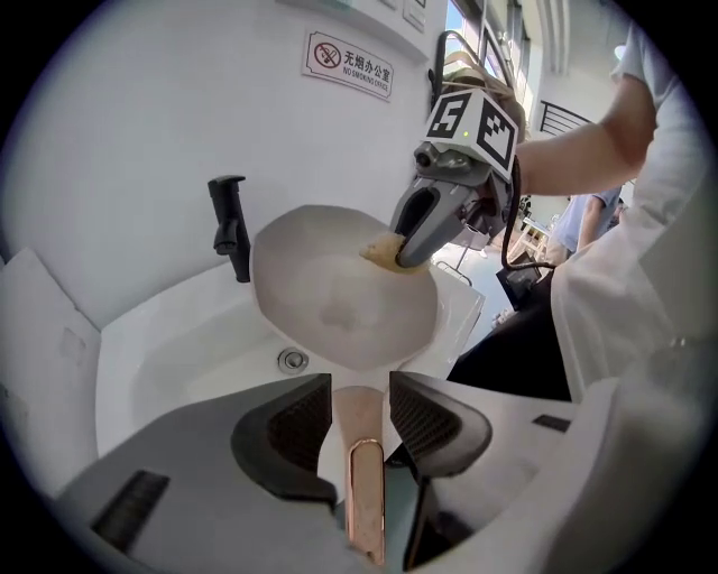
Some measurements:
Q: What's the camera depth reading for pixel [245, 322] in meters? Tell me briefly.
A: It's 0.274 m away.
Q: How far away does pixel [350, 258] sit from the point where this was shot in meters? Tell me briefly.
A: It's about 0.362 m away.
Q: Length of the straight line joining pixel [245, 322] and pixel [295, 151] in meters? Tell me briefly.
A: Straight line: 0.359 m.
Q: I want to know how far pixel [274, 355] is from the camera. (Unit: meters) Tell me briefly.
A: 0.307 m or so.
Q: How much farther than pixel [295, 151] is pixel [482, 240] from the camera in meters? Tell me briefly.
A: I'd say 0.391 m.
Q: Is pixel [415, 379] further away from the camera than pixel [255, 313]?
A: No
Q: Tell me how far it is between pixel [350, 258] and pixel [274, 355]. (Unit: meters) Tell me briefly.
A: Somewhere around 0.260 m.
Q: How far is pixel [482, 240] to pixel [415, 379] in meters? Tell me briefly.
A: 0.852 m
